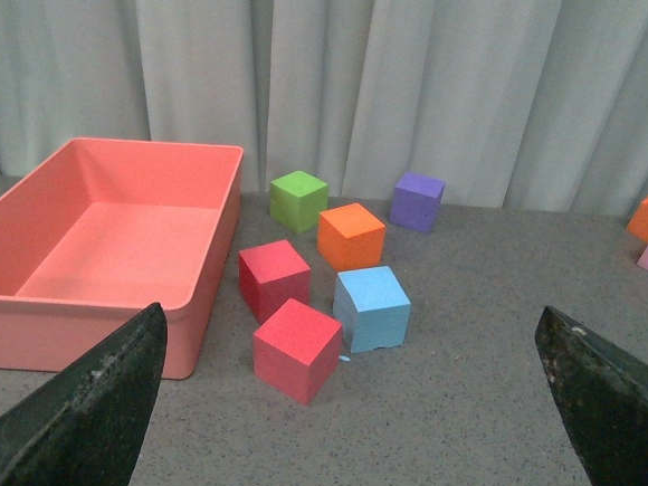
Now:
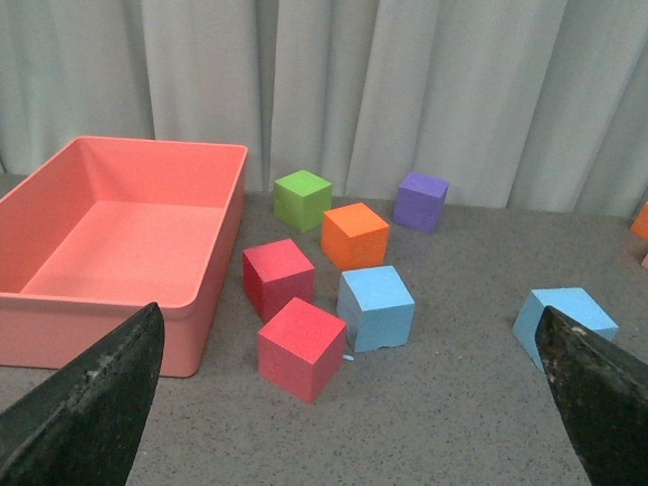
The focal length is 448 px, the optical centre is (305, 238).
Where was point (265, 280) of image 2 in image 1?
[261, 282]
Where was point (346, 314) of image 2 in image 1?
[342, 315]
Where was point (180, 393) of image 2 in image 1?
[176, 395]
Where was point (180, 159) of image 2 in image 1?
[176, 160]
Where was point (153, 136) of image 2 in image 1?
[149, 138]
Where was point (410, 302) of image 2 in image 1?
[406, 302]
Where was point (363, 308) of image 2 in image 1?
[359, 309]
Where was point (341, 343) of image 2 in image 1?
[337, 344]
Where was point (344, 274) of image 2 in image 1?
[340, 275]
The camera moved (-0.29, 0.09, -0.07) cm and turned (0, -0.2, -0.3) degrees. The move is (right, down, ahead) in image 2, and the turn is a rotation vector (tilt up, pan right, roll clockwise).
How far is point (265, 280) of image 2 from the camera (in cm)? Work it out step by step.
Same point in image 1: (261, 282)
Lens distortion: small
Corrected for the turn = (261, 282) rotated by (0, 0.2, 0.3) degrees = (262, 282)
Parallax in x = 262 - 265 = -3 px, too small to triangulate
Depth by eye ≈ 45.1 cm
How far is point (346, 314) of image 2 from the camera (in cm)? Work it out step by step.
Same point in image 1: (342, 315)
Lens distortion: small
Corrected for the turn = (342, 315) rotated by (0, 0.2, 0.3) degrees = (343, 315)
Parallax in x = 343 - 346 = -3 px, too small to triangulate
Depth by eye ≈ 47.0 cm
